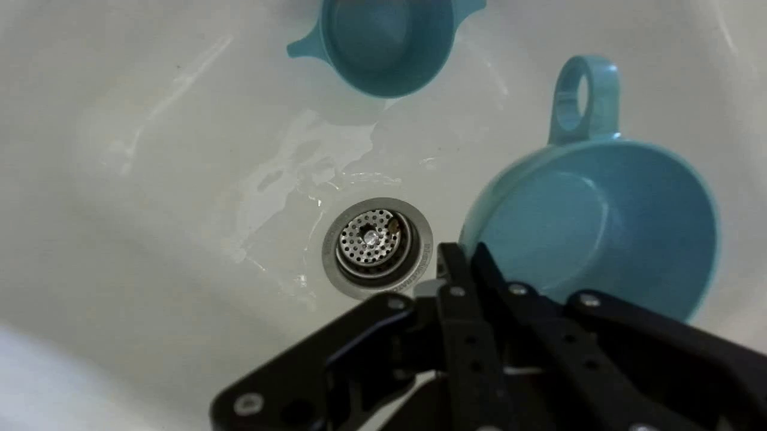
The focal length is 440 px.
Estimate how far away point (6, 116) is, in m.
0.315
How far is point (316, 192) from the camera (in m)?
0.400
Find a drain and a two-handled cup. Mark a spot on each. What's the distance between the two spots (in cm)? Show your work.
Drain: pixel (374, 242), depth ≈ 43.7 cm
Two-handled cup: pixel (386, 45), depth ≈ 36.0 cm
Offset across the image ≈ 16.6 cm
Depth offset = 43.7 - 36.0 = 7.7 cm
Total distance = √(offset across the image² + depth offset²) = √(16.6² + 7.7²) = 18.3 cm
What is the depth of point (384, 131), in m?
0.394
